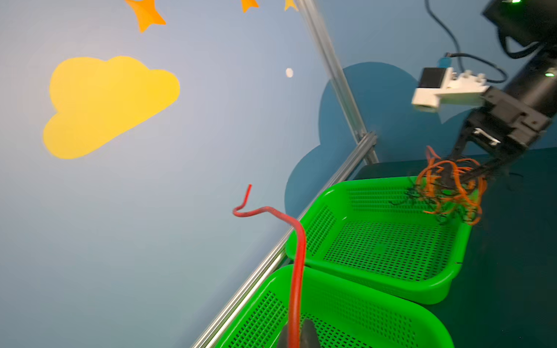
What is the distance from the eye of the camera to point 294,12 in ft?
2.419

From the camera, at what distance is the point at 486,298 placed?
0.362 meters

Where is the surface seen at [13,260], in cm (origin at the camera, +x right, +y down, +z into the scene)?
(-40.9, 12.5, 40.5)

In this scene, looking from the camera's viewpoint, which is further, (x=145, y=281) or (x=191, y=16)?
(x=191, y=16)

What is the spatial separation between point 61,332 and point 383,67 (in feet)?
2.971

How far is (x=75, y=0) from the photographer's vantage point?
0.459m

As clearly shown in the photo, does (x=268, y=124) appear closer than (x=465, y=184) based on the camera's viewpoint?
No

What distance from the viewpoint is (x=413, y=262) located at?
0.474 metres

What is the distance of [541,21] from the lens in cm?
23.2

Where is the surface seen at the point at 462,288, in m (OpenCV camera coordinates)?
(0.314, 0.183, 0.391)

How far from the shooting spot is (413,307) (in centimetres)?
31.9

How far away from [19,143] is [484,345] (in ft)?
2.462

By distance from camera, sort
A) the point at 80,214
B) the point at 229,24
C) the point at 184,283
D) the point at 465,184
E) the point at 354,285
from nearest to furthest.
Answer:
the point at 465,184 → the point at 354,285 → the point at 80,214 → the point at 184,283 → the point at 229,24

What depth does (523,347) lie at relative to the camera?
0.297m

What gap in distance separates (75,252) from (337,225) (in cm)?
56.6

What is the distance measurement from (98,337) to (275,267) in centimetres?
36.4

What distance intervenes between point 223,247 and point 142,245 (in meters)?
0.172

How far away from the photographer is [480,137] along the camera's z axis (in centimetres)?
27.1

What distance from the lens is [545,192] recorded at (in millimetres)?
448

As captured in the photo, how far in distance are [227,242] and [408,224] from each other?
1.438ft

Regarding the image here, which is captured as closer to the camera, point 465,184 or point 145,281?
point 465,184

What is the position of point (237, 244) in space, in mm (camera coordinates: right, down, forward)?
(-102, 168, 624)

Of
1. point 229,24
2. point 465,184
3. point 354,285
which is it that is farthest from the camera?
point 229,24
